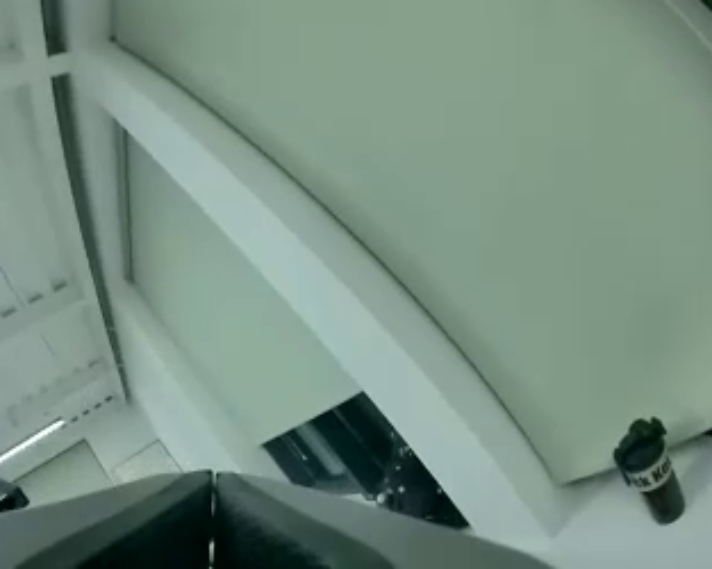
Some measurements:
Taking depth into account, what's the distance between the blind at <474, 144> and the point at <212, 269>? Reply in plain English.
Between the blind at <474, 144> and the point at <212, 269>, the distance is 1035 mm.
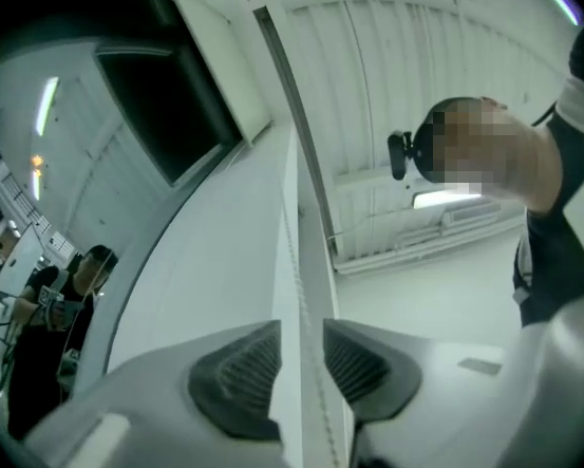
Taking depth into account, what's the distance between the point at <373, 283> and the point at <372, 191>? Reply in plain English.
Between the point at <373, 283> and the point at <372, 191>, the distance is 1338 mm.
